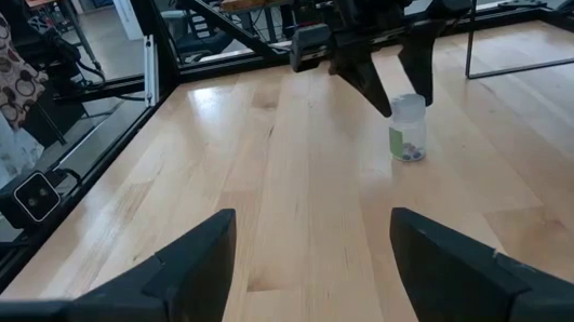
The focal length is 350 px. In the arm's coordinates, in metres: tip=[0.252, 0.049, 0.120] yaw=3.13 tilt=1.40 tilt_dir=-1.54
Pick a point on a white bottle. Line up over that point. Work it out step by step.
White bottle: pixel (408, 124)
Spot straight below the gripper: below the picture
Gap right in the picture ≈ 0.089 m
Gap up in the picture ≈ 0.227 m
Picture right, in the arm's axes = (cos(yaw), sin(yaw)) = (cos(3.13), sin(3.13)) = (-1.000, 0.012)
Picture up, in the arm's axes = (-sin(yaw), cos(yaw)) = (-0.012, -1.000)
Move = gap right × picture right + gap up × picture up = 0.089 × (-1.000, 0.012) + 0.227 × (-0.012, -1.000) = (-0.092, -0.226) m
Goal = tip + move = (0.252, 0.049) + (-0.092, -0.226) = (0.160, -0.177) m
Distance to move = √((-0.092)² + (-0.226)²) = 0.244 m
Lined up to begin with (within 0.02 m)? 0.244 ≥ 0.02, so no
